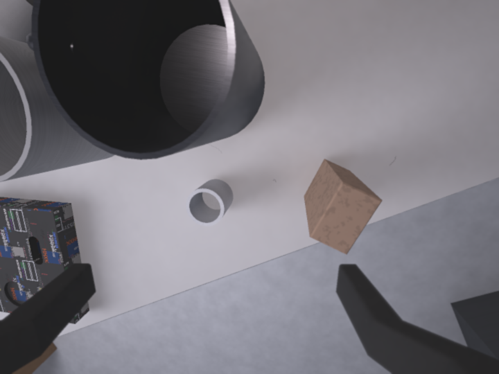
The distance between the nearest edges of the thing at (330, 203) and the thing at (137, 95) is 6.7 cm.
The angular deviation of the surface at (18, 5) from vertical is 44 deg.
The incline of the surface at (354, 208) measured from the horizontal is 0 deg.
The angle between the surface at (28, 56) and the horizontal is 90 deg.
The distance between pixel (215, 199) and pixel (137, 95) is 10.4 cm.
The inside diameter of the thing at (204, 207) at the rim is 2.6 cm.
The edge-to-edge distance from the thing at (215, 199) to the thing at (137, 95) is 3.5 cm.
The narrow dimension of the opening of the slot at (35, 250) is 1.3 cm.
